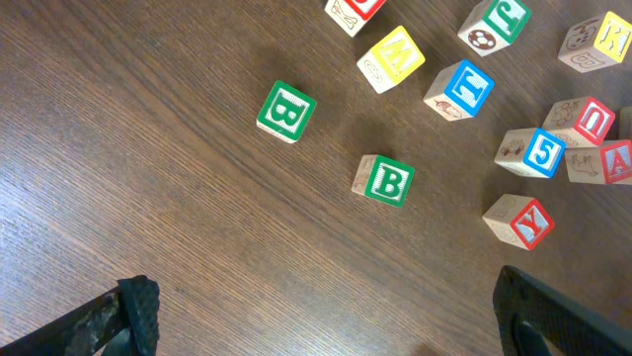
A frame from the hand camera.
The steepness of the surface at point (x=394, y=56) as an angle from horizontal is 3°.
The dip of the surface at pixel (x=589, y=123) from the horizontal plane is 0°.
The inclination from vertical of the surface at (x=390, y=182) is 90°.
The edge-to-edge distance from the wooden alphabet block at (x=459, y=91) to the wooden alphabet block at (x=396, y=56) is 2 cm.
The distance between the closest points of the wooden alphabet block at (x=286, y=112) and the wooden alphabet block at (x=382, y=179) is 5 cm.
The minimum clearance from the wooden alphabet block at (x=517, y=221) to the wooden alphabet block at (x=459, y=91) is 8 cm.
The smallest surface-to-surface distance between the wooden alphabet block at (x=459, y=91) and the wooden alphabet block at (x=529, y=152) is 4 cm.
